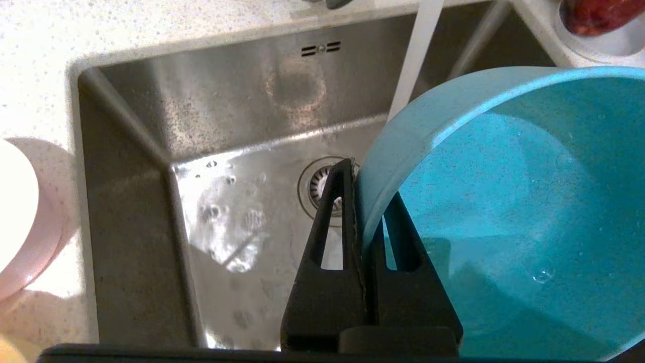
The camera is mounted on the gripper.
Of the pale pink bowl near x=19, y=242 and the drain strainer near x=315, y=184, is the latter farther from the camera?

yes

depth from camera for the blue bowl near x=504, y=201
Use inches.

I'd estimate 6.4 inches.

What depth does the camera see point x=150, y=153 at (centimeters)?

44.0 centimeters from the camera.

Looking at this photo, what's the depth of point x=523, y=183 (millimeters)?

That's 157 millimeters.

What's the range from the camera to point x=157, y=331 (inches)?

Somewhere near 12.7 inches.

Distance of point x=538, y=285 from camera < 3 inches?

no

